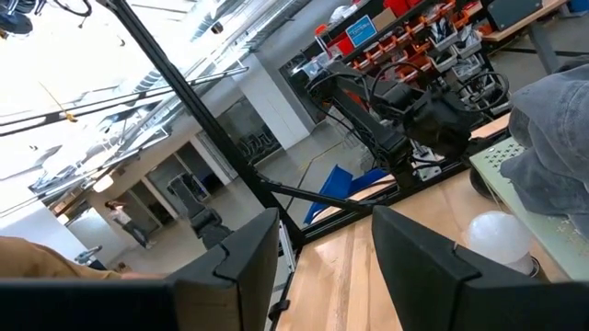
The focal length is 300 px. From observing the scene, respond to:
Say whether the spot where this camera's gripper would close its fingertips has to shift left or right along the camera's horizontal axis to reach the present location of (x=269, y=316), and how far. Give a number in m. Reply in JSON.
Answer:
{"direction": "left", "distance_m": 0.073}

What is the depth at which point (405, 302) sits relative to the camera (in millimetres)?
80

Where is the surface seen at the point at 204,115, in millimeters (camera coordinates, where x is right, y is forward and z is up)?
(-247, 802, 142)

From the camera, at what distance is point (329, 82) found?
2.428ft

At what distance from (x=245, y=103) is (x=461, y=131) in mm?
5558

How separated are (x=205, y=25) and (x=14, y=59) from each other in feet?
7.42

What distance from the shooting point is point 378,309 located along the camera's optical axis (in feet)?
1.68

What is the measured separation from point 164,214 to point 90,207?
1245 mm

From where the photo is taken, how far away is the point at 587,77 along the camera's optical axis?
23.5 cm

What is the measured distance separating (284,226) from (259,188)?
0.14 meters

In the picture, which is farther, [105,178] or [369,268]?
[105,178]

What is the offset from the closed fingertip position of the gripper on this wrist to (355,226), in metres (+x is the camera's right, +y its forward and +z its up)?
(0.154, 0.705, -0.144)

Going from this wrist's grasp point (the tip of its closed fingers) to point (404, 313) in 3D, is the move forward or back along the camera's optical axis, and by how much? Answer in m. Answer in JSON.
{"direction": "back", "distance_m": 0.028}

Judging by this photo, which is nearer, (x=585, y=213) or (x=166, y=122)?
(x=585, y=213)

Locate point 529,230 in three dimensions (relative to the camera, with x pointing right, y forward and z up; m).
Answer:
(0.221, 0.276, -0.059)

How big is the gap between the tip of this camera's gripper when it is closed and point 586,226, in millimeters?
251

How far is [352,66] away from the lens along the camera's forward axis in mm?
2268

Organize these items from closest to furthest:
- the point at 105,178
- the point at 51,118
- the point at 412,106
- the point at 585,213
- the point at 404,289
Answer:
1. the point at 404,289
2. the point at 585,213
3. the point at 412,106
4. the point at 51,118
5. the point at 105,178

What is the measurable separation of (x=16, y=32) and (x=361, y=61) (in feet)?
8.92

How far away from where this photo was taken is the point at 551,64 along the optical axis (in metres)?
2.12

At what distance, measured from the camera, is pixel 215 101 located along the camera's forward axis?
5.75m

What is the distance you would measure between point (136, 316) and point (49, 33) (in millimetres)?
3888

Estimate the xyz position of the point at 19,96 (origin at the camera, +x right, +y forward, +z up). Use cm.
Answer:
(-304.1, 322.6, 78.9)

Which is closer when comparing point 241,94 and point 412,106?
point 412,106

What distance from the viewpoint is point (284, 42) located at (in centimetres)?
543.3

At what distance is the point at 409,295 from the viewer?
0.08 meters

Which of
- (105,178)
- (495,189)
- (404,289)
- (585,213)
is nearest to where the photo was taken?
(404,289)
